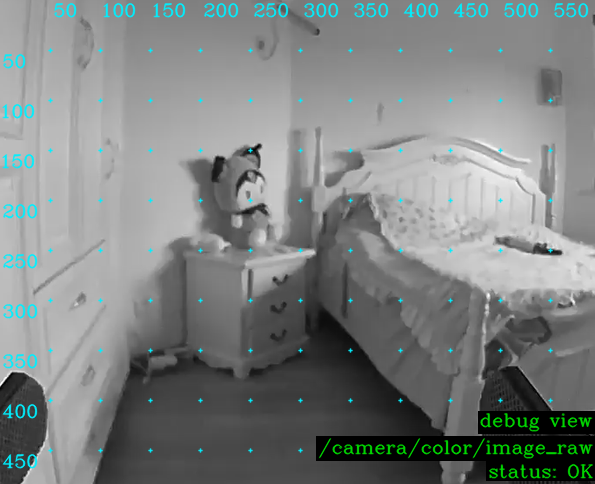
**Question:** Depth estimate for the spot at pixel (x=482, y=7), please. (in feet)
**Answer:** 11.6 ft

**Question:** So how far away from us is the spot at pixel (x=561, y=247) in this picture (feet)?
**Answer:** 9.9 ft

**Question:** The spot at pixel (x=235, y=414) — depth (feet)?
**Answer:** 7.2 ft

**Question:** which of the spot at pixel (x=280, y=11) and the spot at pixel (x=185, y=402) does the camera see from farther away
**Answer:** the spot at pixel (x=280, y=11)

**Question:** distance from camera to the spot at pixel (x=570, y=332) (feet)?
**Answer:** 5.2 ft

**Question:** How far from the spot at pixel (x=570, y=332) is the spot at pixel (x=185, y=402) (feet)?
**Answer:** 5.3 ft

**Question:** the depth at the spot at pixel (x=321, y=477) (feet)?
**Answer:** 5.6 ft

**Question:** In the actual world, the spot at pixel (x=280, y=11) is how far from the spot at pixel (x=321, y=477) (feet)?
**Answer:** 8.8 ft

